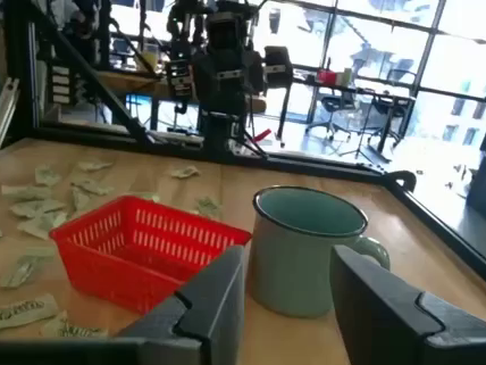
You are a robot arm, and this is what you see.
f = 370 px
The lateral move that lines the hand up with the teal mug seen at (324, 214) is 5.7 cm to the right.
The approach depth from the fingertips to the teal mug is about 27.5 cm.
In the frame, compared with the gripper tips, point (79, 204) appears higher.
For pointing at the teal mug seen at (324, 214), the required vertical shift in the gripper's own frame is down.
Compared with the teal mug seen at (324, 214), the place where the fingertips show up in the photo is lower.
